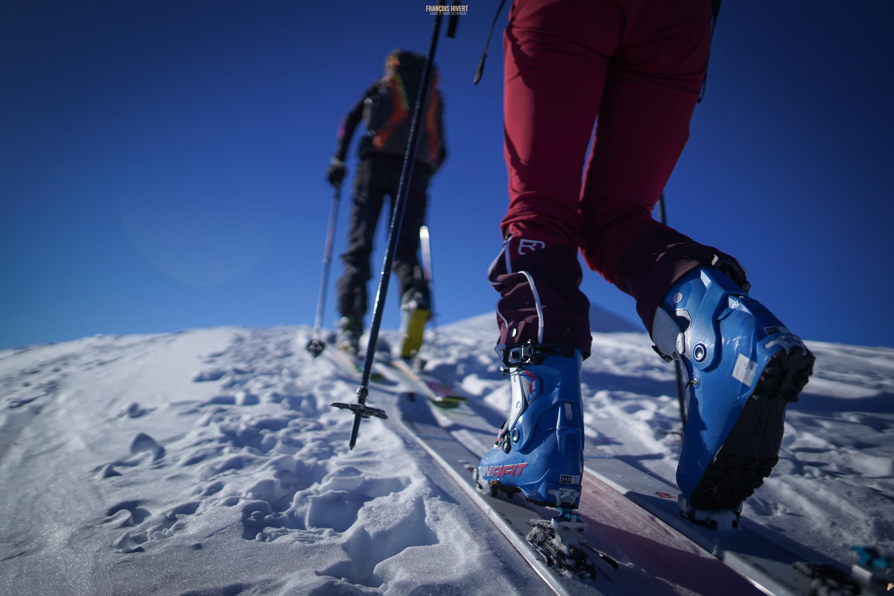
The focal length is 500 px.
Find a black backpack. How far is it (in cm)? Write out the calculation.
Position in the image: (402, 107)
Edge pixels: (397, 50), (416, 159)
Size in the image = sqrt((416 - 397)^2 + (159 - 50)^2) = 111 px
Actual size: about 57.8 cm
Distance = focal length * actual size / size in the image = 500 * 57.8 / 111 = 260.4 cm
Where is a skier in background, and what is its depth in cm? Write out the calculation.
Position in the image: (380, 183)
Edge pixels: (356, 352), (399, 49)
Size in the image = sqrt((399 - 356)^2 + (352 - 49)^2) = 306 px
Actual size: about 159.0 cm
Distance = focal length * actual size / size in the image = 500 * 159.0 / 306 = 259.8 cm
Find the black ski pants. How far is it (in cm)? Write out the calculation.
Position in the image: (367, 221)
Edge pixels: (359, 320), (399, 155)
Size in the image = sqrt((399 - 359)^2 + (320 - 155)^2) = 170 px
Actual size: about 87.8 cm
Distance = focal length * actual size / size in the image = 500 * 87.8 / 170 = 258.2 cm
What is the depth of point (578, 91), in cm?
99.7
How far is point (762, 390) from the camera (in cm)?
77.7
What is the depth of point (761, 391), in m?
0.778
